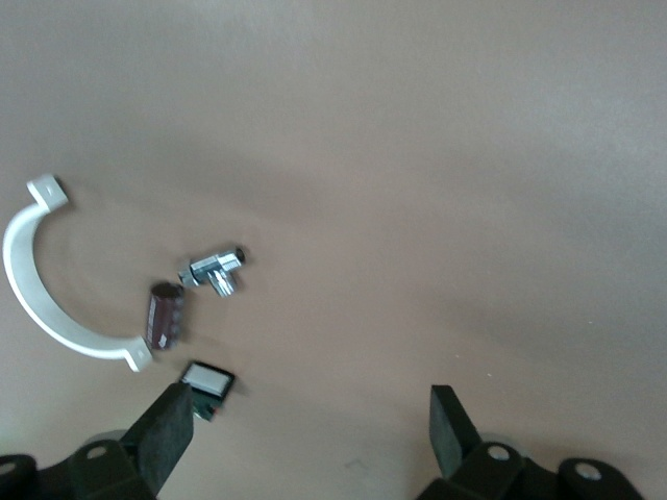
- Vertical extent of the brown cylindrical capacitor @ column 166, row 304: 1.0 inches
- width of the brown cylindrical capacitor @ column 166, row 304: 1.1 inches
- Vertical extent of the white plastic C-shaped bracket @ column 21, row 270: 0.9 inches
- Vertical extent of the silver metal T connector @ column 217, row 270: 0.8 inches
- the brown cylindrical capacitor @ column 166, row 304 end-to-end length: 2.6 inches
